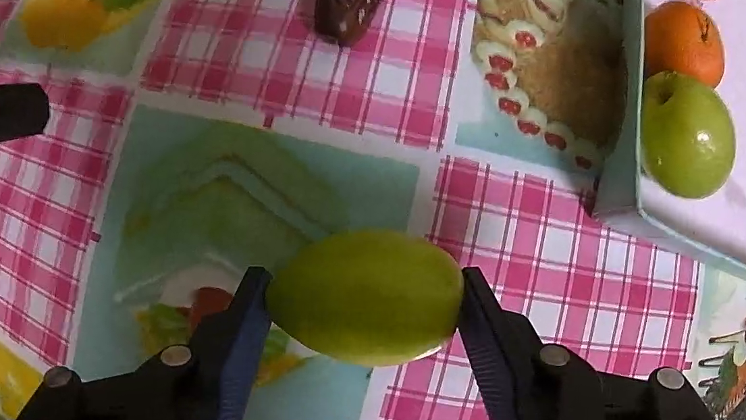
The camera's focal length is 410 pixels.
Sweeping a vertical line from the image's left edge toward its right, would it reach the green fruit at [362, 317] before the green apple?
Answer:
Yes
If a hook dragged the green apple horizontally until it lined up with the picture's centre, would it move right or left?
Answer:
Left
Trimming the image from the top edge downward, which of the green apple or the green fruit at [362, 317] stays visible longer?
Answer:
The green fruit
